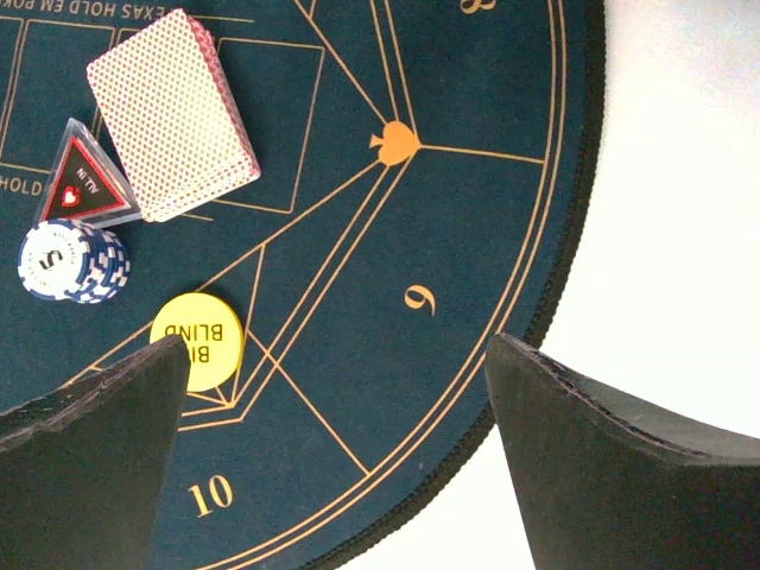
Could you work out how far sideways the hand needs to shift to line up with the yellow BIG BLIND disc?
Left by 7.1cm
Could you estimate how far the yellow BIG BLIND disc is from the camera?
26.3cm
